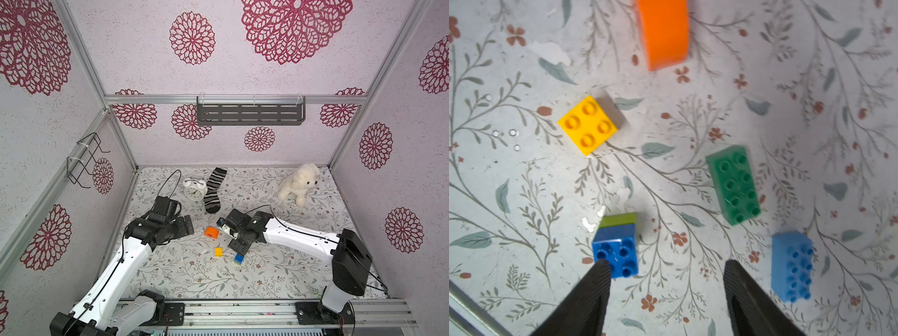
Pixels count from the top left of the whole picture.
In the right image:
Quick sanity check: is the lime brick at (618, 219) closer than 0.06 m to the end effector tips?
=> no
Quick sanity check: is the dark green long brick at (734, 185) closer than 0.04 m to the end effector tips?
=> no
Quick sanity check: is the studded yellow square brick at (588, 124) closer than 0.16 m to the end effector tips?
=> yes
